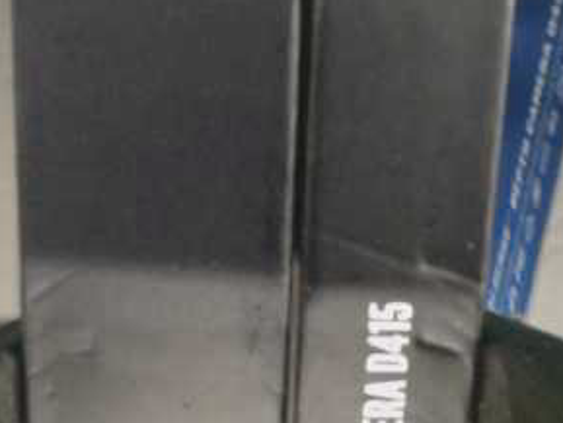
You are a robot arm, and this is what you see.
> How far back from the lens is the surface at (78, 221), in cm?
About 13.7 centimeters.
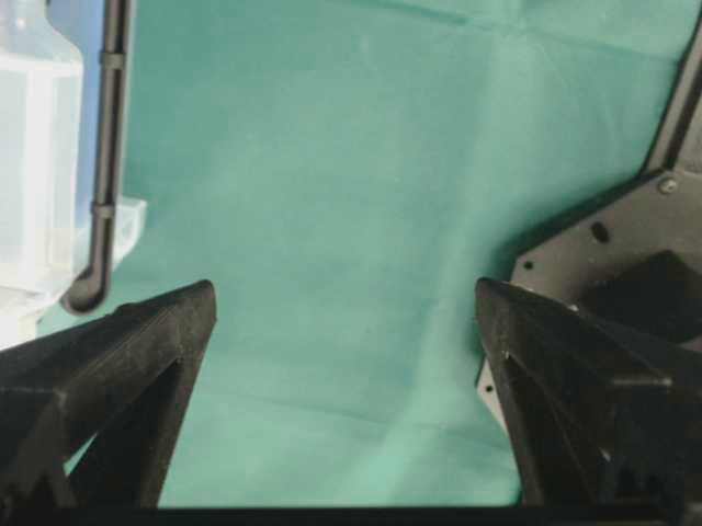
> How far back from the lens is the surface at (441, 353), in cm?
About 42.3 centimeters.
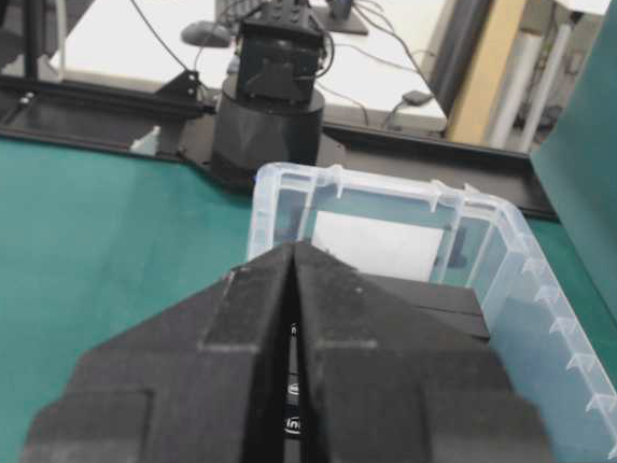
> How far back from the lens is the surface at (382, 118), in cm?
About 111.0 centimeters.
